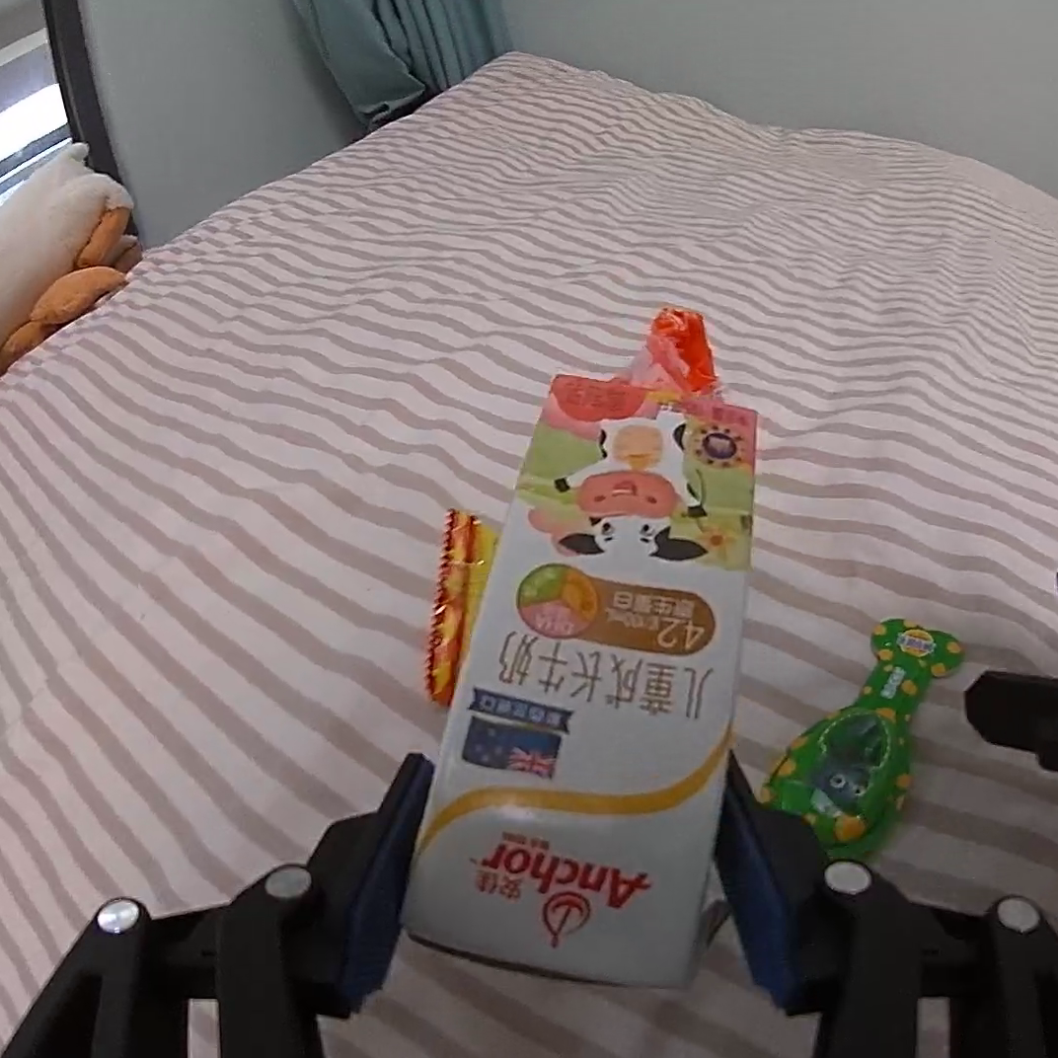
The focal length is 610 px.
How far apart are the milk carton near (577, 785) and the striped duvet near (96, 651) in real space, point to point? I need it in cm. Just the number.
25.8

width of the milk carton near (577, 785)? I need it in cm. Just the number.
4.6

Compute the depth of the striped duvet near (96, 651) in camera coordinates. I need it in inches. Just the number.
8.7

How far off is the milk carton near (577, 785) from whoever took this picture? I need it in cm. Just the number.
9.4

